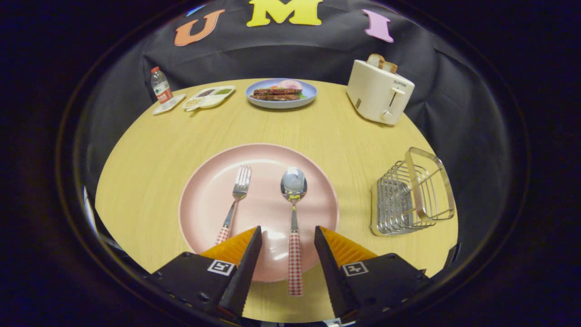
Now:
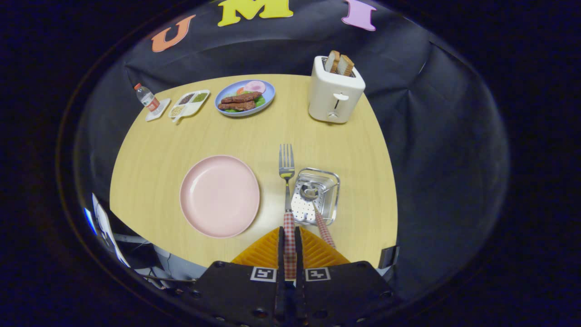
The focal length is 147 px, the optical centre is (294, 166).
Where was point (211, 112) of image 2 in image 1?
[238, 105]
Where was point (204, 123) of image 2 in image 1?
[230, 114]
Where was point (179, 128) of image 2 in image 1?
[194, 120]
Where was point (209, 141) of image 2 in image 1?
[236, 133]
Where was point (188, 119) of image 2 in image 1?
[207, 111]
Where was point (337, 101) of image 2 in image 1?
[393, 98]
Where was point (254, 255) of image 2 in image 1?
on the gripper
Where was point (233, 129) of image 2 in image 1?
[270, 121]
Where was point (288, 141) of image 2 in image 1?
[342, 138]
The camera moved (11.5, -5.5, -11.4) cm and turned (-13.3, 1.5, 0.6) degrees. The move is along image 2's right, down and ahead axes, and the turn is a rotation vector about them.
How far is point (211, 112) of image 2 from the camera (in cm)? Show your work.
Match in image 1: (238, 105)
Lens distortion: too large to triangulate
Depth by eye: about 40.1 cm
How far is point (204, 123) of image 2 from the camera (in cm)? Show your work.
Match in image 1: (230, 114)
Lens distortion: too large to triangulate
Depth by eye: about 38.0 cm
